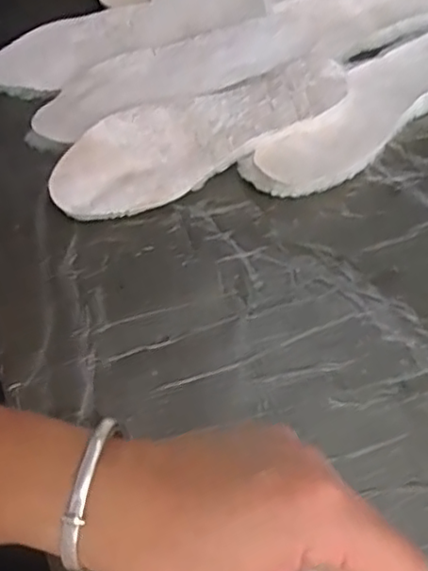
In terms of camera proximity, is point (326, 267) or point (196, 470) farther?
point (326, 267)

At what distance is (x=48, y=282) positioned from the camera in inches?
20.43

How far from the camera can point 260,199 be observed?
0.585 m

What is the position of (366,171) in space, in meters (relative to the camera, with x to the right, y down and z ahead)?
(0.131, -0.097, 0.599)

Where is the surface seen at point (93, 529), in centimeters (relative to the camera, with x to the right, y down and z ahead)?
(-4.0, 8.2, 20.7)

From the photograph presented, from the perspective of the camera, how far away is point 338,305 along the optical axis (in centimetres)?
52.4

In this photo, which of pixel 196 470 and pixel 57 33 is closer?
pixel 196 470

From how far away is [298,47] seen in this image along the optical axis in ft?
2.120

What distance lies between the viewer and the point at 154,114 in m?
0.604

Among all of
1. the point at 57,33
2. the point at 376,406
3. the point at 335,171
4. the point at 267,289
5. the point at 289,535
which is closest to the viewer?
the point at 289,535

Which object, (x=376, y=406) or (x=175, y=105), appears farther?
(x=175, y=105)

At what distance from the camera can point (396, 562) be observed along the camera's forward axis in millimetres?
213

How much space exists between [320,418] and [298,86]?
31.1cm

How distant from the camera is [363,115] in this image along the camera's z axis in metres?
0.613

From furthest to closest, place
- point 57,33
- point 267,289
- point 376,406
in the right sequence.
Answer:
point 57,33 > point 267,289 > point 376,406

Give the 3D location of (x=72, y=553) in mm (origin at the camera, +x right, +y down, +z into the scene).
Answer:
(-50, 94, 213)

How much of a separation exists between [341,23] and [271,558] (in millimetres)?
604

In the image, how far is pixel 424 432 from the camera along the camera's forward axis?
0.461 metres

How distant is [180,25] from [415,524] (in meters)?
0.509

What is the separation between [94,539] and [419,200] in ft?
1.521

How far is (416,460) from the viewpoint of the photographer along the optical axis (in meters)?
0.448

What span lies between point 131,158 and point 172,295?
13.7cm

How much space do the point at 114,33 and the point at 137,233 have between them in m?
0.240
